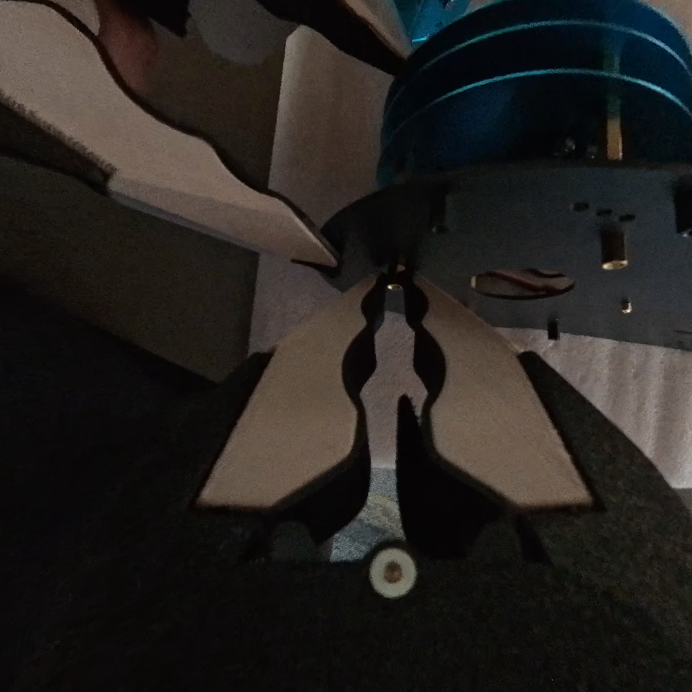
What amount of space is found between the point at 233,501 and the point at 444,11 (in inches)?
8.58

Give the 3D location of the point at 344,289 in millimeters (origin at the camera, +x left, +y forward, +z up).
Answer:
(-1, 170, 25)

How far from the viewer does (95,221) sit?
0.741 ft

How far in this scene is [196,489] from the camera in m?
0.072

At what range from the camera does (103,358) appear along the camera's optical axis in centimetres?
22.7

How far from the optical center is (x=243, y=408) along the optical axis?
85mm

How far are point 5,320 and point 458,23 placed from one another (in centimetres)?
24.4

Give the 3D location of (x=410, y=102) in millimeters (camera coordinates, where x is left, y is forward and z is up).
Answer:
(-24, 135, 87)

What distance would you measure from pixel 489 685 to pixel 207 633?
0.105ft

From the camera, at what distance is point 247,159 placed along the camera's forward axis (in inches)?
8.76

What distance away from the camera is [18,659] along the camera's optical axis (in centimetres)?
12.5

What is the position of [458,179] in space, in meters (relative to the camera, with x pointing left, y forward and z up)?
(-0.026, 0.086, 0.038)

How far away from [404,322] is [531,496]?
6.60 inches

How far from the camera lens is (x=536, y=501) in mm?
62

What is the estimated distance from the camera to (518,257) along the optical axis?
0.121 m

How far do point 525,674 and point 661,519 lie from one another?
0.108 ft

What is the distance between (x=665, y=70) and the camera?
106mm

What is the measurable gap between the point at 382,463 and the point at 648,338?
0.168m
